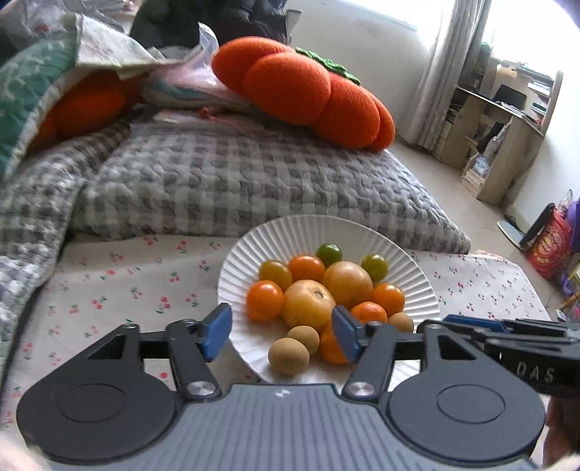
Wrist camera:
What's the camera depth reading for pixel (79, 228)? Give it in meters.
Around 0.267 m.
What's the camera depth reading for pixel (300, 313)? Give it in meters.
Around 0.212 m.
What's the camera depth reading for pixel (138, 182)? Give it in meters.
Around 0.274 m.
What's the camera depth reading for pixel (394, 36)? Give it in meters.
Around 1.539 m.
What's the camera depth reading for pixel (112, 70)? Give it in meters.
Around 0.333 m.
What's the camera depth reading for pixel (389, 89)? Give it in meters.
Around 1.863 m.
